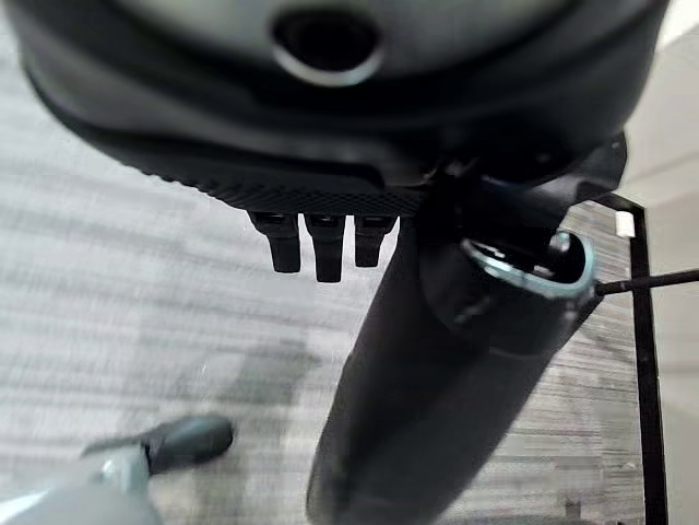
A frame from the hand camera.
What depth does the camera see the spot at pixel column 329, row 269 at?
18 cm.
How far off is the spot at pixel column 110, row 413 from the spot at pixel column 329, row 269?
49 cm.
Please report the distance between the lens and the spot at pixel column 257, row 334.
54 cm.
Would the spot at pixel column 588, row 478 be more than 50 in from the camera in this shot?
No.
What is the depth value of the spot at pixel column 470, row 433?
9 cm.
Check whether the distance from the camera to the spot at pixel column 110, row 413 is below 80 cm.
Yes.
